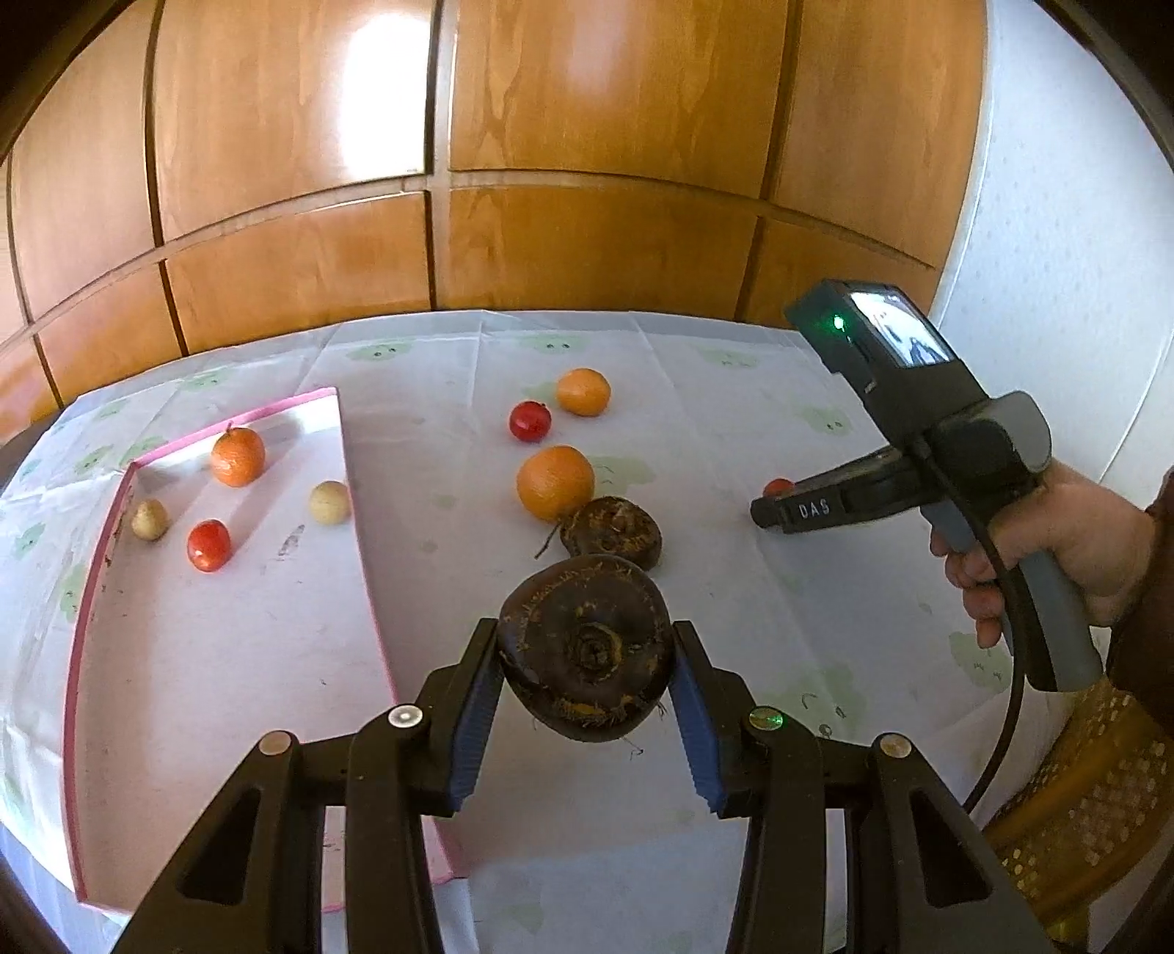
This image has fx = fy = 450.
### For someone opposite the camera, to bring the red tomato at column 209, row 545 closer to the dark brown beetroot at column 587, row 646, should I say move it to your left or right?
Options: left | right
left

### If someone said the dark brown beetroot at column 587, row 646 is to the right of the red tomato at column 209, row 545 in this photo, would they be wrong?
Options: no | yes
no

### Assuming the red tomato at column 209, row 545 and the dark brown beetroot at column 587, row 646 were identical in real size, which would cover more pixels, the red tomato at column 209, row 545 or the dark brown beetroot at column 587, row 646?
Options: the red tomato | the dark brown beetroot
the dark brown beetroot

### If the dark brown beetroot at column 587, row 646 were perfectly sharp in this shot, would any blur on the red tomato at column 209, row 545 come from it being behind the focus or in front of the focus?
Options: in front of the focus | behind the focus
behind the focus

